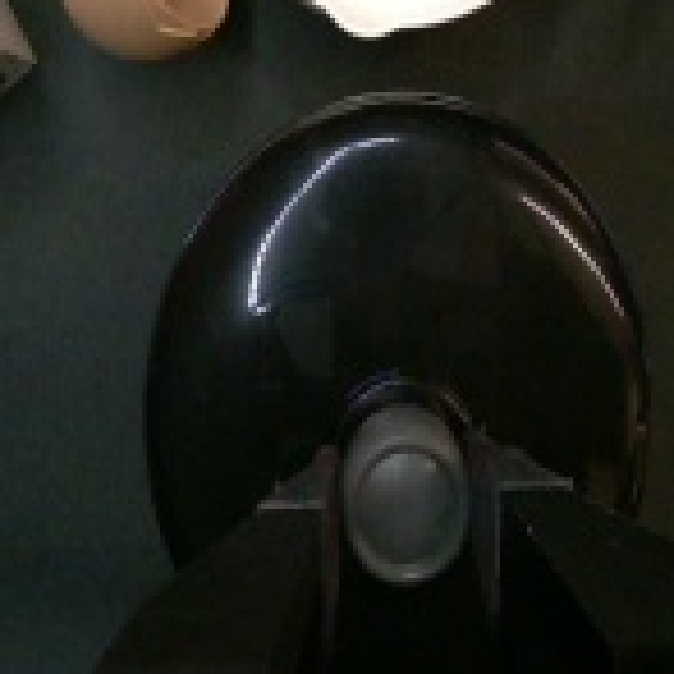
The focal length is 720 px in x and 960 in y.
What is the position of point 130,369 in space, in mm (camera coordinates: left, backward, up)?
(60, -212, -7)

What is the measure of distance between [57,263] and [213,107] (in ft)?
0.180

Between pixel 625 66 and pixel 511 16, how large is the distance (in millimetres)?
37

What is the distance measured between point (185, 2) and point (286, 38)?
0.030m

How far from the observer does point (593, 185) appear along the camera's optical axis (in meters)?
0.214

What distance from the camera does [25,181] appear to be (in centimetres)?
20.0

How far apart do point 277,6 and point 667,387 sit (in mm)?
149

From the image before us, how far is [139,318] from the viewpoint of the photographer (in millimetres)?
210

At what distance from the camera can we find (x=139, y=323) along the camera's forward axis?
210 mm

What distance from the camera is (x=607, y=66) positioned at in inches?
8.20

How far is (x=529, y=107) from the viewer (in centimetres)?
20.9

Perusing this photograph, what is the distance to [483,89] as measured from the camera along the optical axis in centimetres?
20.7

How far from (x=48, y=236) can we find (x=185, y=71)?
0.169 feet

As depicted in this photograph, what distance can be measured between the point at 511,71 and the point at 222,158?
84 millimetres

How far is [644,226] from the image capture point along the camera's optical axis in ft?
0.714

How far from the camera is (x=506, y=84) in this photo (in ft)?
0.679

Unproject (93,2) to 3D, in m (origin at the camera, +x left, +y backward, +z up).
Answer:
(0.055, -0.166, 0.057)

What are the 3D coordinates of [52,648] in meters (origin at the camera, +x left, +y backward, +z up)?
(0.088, -0.224, -0.073)
